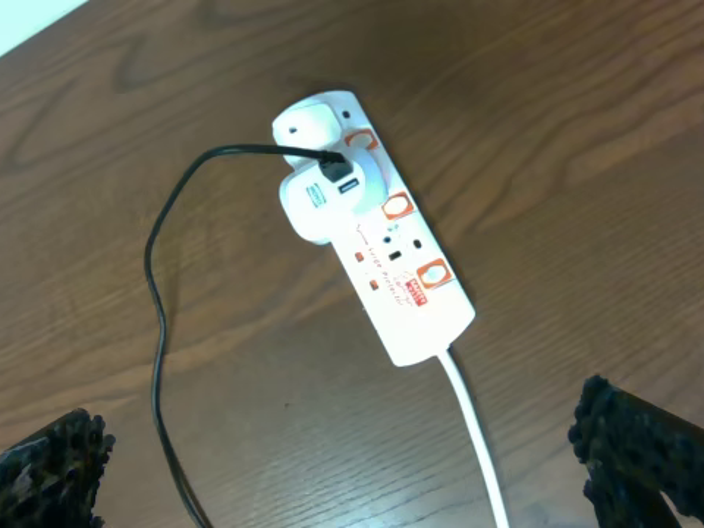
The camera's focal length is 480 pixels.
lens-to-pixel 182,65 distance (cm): 39.8
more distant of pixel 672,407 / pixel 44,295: pixel 44,295
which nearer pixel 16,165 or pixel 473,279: pixel 473,279
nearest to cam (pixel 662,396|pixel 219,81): pixel 662,396
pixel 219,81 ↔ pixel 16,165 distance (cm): 20.6
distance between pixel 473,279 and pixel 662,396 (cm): 14.1
